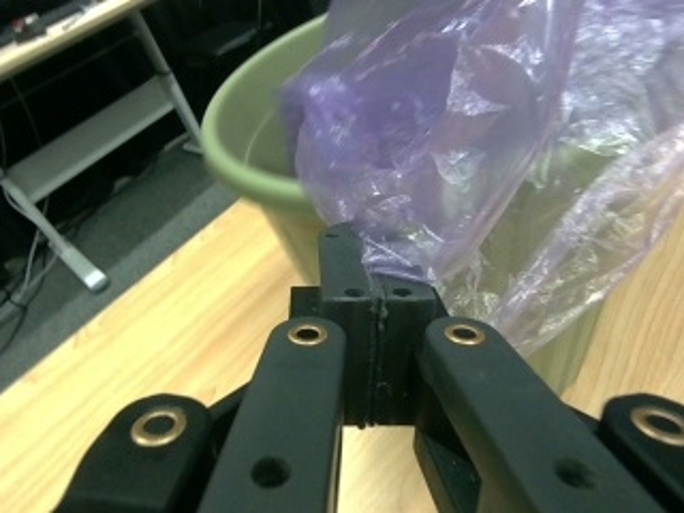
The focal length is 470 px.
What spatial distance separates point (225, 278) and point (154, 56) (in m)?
1.74

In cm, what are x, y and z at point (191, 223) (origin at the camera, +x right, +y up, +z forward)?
(-57.1, 12.5, 173.1)

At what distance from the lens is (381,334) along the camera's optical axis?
3.39 inches

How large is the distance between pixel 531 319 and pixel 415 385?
47mm

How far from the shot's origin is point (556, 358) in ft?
0.83

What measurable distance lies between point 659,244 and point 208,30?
6.935ft

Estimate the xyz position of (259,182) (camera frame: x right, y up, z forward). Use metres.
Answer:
(-0.029, 0.026, 0.164)

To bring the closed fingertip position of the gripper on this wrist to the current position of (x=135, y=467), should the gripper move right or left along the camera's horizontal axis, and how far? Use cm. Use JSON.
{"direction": "left", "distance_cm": 2.7}

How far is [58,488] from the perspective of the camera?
32.0 centimetres

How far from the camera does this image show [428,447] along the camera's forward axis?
79 millimetres

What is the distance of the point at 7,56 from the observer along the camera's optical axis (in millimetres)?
1214

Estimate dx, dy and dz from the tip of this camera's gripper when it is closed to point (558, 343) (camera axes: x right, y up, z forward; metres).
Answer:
(0.106, -0.037, 0.126)

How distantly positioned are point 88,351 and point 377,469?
293 mm

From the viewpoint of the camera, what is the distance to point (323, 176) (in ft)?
0.42

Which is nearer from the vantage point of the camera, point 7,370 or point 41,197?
point 7,370

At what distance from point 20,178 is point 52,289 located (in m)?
0.42

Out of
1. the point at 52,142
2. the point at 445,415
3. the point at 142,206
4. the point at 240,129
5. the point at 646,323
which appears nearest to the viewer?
the point at 445,415

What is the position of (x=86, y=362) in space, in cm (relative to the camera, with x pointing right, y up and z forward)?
(-23.0, -9.5, 40.6)

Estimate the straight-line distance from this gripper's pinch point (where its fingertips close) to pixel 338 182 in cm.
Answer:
3.0

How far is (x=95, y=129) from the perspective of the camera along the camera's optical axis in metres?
1.81

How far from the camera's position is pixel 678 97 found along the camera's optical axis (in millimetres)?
112

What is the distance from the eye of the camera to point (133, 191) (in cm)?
204.0

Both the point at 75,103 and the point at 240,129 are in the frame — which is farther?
the point at 75,103

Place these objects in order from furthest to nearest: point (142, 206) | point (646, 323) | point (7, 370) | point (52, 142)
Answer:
point (142, 206)
point (52, 142)
point (7, 370)
point (646, 323)

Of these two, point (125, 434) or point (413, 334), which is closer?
point (125, 434)

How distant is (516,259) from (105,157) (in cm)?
221.7

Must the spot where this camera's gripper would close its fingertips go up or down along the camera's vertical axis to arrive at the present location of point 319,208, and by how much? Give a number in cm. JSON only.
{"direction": "up", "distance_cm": 2.1}
